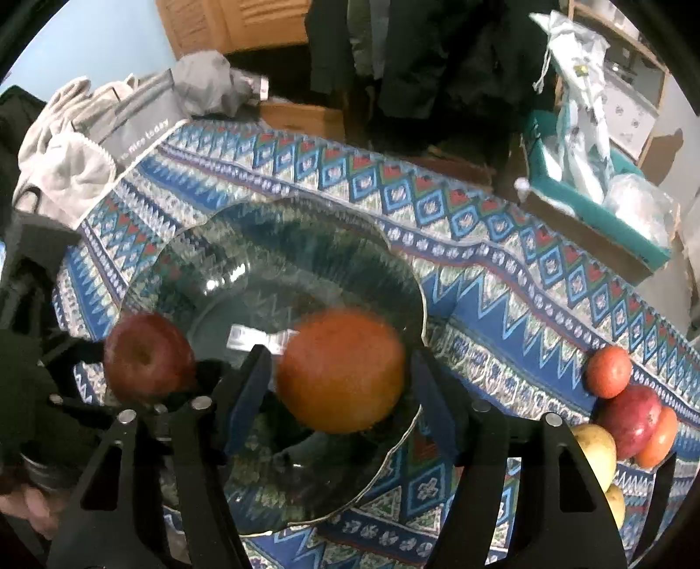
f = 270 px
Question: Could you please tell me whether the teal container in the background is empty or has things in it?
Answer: The teal container has things in it, including clear plastic bags.

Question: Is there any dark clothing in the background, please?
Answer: Yes, there is.

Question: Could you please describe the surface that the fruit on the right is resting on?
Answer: It is resting on a table covered with a mostly blue cloth with zigzag and diamond patterns.

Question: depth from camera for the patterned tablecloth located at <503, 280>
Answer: 17.3 centimetres

